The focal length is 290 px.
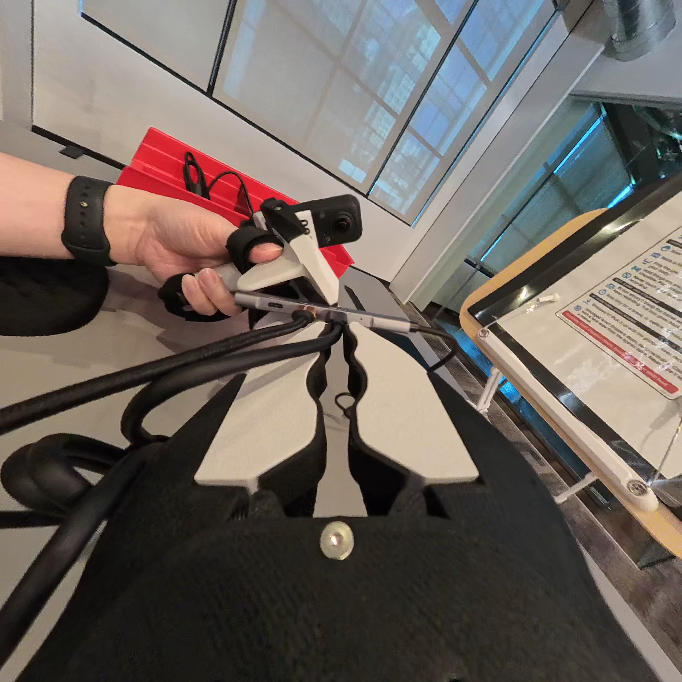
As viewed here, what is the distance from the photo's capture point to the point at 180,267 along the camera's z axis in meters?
0.238

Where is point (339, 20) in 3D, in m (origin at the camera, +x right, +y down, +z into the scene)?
(-0.012, -2.317, 2.066)

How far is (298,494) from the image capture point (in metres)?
0.073

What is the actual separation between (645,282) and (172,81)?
110.14 inches

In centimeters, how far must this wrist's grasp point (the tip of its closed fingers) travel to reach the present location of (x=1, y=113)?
260.6

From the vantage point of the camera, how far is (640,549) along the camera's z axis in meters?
1.982

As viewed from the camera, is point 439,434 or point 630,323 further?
point 630,323

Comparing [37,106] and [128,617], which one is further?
[37,106]

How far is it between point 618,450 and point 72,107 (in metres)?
3.052

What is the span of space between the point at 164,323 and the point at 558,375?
1.353ft

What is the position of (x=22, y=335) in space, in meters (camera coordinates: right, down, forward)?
(-0.231, -0.004, 0.207)

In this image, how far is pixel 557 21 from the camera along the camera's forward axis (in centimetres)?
243.4

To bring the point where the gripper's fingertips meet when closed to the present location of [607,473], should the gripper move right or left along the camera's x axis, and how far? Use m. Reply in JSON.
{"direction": "right", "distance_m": 0.232}

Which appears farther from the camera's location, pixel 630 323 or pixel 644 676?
pixel 630 323

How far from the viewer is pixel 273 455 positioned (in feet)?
0.227

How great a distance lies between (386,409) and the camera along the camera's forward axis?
0.268 ft

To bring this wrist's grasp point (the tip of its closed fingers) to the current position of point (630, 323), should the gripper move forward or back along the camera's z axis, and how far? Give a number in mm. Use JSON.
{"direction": "forward", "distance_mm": 146}

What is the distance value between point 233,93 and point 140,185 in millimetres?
2568

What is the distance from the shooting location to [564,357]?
310 millimetres

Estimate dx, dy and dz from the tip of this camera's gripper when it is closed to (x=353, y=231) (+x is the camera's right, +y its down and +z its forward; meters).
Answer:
(0.014, -0.105, 0.148)

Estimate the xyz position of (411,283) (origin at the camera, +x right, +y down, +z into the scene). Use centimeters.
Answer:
(85.8, -69.4, 348.2)

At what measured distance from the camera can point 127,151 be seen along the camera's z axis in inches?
82.84

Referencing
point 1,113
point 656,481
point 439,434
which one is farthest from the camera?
point 1,113

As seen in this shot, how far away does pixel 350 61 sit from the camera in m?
2.237

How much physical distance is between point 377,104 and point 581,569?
3219 mm

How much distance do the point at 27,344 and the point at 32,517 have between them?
0.169 meters

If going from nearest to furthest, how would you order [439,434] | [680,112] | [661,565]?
[439,434]
[661,565]
[680,112]
